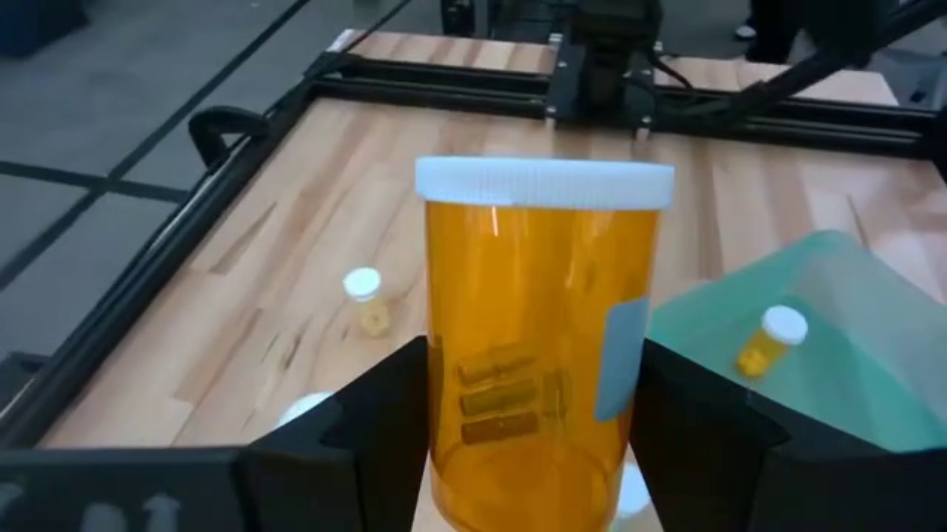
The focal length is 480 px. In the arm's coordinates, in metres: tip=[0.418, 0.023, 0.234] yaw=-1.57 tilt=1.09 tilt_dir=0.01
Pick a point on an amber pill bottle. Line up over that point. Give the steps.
Amber pill bottle: at (536, 340)
Spot straight below the gripper: (522, 354)
Error right in the picture ~ 0.000 m
Error up in the picture ~ -0.017 m, after correcting for the viewing angle (in raw pixels, the point is above the landing spot)
Picture right, in the arm's axes = (cos(yaw), sin(yaw)) = (cos(-1.57), sin(-1.57)) = (0.001, -1.000)
Picture up, in the arm's axes = (-sin(yaw), cos(yaw)) = (1.000, 0.001)
Move = error right * picture right + error up * picture up = 0.000 * (0.001, -1.000) + (-0.017) * (1.000, 0.001) = (-0.017, 0.000) m
Target = tip + move = (0.418, 0.023) + (-0.017, 0.000) = (0.401, 0.023) m
Distance to move = sqrt((-0.017)**2 + 0.000**2) = 0.017 m
Lined up to begin with (within 0.02 m)? 0.017 < 0.02, so yes
